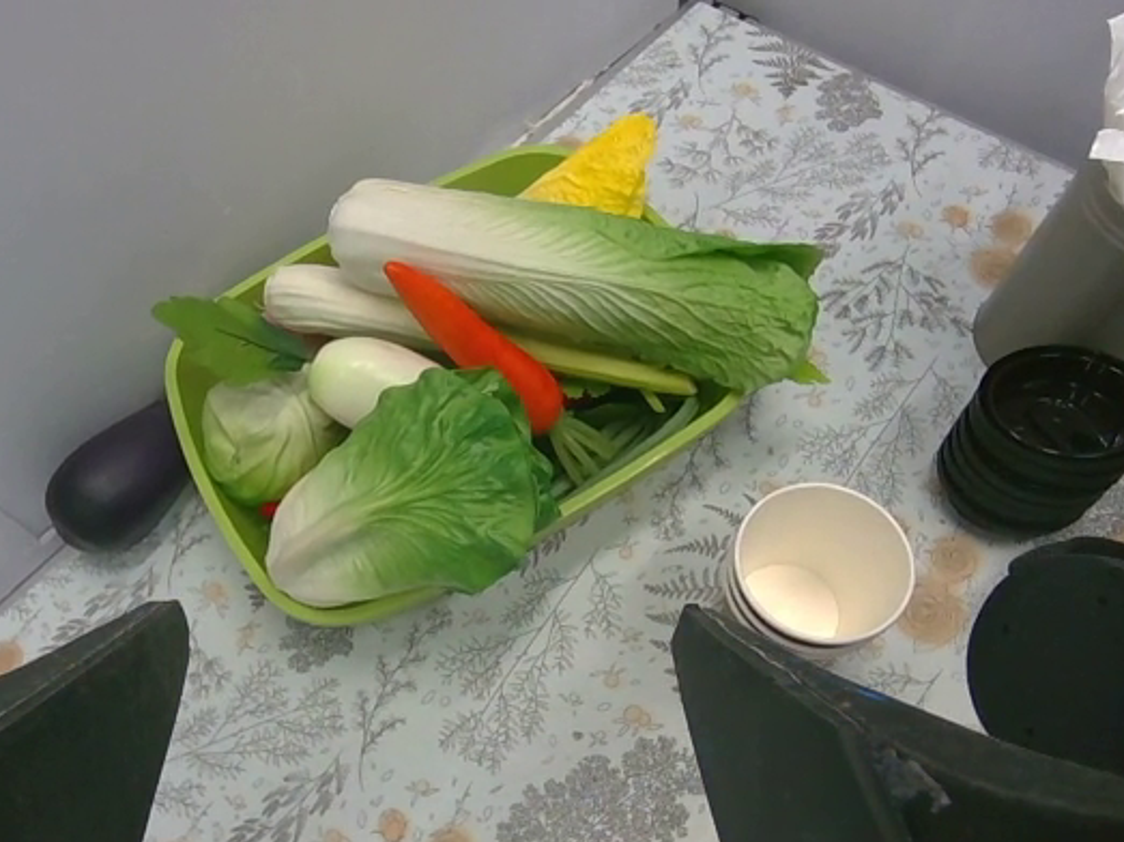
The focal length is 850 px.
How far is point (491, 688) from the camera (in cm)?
54.7
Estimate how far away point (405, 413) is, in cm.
45.4
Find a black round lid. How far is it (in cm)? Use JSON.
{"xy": [1062, 651], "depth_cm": 20.1}
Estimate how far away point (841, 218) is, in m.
0.654
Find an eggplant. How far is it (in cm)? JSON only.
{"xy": [123, 480], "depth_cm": 58.1}
